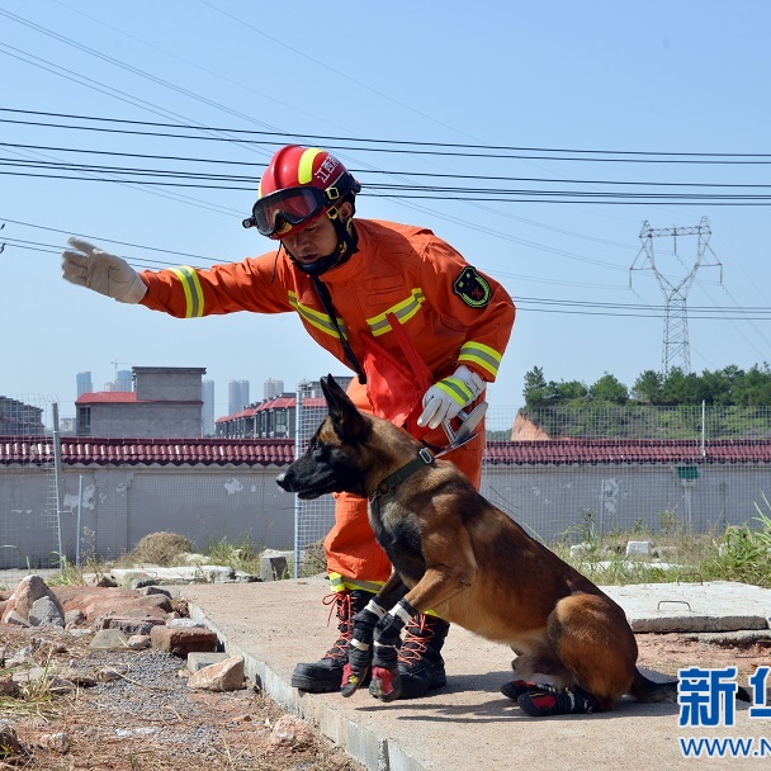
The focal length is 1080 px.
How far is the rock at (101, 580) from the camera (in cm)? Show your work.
Edges: (84, 580), (115, 580)
Physical size ≈ 27.8 cm
Size in the image = 115 − 84 = 31 px
Distance from the camera = focal length × physical size / size in the image = 1080 × 27.8 / 31 = 968.5 cm
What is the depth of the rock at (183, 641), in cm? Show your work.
Edges: (150, 641), (217, 643)
Physical size ≈ 37.9 cm
Size in the image = √((217 − 150)² + (643 − 641)²) = 67 px
Distance from the camera = focal length × physical size / size in the image = 1080 × 37.9 / 67 = 610.9 cm
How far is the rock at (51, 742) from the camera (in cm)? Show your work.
Edges: (38, 738), (70, 745)
Physical size ≈ 12.3 cm
Size in the image = √((70 − 38)² + (745 − 738)²) = 33 px
Distance from the camera = focal length × physical size / size in the image = 1080 × 12.3 / 33 = 402.5 cm
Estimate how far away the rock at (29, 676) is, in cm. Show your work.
Edges: (14, 681), (45, 671)
Physical size ≈ 15.1 cm
Size in the image = √((45 − 14)² + (681 − 671)²) = 33 px
Distance from the camera = focal length × physical size / size in the image = 1080 × 15.1 / 33 = 494.2 cm
